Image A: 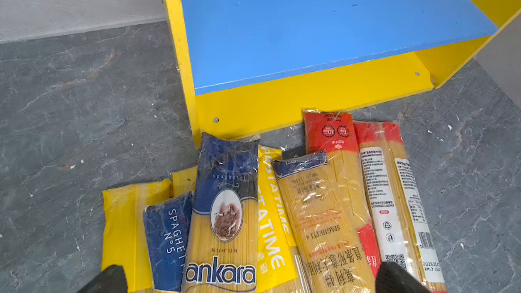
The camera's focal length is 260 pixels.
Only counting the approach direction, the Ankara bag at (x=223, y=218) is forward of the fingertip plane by 16.5 centimetres.
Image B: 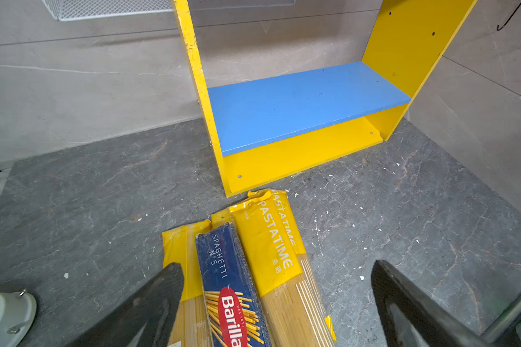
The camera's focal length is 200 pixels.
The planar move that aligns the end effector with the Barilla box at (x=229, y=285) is 7.2 centimetres left and 20.2 centimetres down.
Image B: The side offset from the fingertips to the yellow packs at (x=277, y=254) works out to 0.2 centimetres right.
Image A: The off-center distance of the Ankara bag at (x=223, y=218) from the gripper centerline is 3.1 centimetres left.
